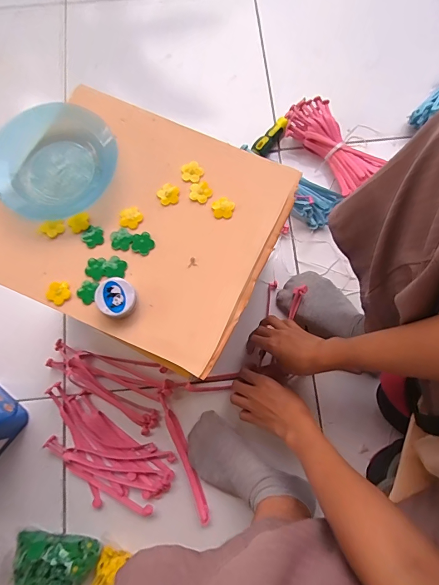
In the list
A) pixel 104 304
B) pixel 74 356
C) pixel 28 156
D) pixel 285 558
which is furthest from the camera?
pixel 74 356

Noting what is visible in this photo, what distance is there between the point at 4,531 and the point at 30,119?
0.56 metres

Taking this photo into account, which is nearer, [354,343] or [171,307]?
[171,307]

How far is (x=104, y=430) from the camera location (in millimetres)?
559

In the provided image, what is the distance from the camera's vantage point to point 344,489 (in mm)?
336

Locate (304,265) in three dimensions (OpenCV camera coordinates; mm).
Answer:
(145, -47, 619)

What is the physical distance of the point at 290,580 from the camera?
0.28 m

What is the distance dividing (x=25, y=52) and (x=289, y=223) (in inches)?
27.98

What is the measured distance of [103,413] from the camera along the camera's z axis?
56.7 cm

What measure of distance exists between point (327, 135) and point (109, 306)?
49.0 cm

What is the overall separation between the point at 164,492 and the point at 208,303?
34.4cm

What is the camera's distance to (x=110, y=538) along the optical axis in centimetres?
53.3

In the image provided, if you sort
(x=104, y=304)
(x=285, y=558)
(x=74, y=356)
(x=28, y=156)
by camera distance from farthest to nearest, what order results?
(x=74, y=356) → (x=28, y=156) → (x=104, y=304) → (x=285, y=558)

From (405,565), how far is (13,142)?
0.50 m

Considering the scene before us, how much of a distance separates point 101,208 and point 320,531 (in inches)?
15.11

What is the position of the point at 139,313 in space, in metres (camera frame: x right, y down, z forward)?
(-0.080, 0.021, 0.361)

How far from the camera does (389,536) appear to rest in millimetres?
283

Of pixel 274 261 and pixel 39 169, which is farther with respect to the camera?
pixel 274 261

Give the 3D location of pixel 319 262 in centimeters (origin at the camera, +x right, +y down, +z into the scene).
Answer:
(16.9, -5.2, 61.7)

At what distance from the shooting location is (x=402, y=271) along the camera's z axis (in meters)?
0.40

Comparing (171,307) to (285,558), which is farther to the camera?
(171,307)

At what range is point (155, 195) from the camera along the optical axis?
38.6 cm

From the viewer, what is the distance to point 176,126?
0.40m
